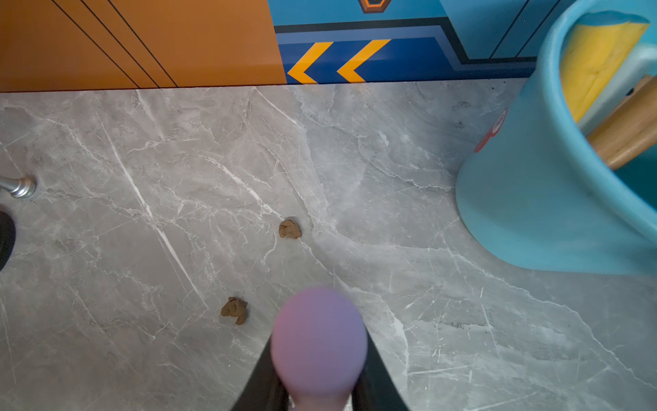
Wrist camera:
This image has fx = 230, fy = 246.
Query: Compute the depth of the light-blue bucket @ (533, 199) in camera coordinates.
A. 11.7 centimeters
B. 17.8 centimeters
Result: B
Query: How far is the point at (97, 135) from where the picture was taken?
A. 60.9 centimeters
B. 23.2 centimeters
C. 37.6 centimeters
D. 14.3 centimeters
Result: C
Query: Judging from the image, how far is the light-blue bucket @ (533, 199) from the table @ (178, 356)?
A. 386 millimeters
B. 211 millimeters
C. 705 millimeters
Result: A
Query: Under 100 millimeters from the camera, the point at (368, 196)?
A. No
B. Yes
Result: A
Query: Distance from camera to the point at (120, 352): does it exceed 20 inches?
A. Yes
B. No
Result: B
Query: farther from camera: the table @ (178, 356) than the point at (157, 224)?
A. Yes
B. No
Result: B
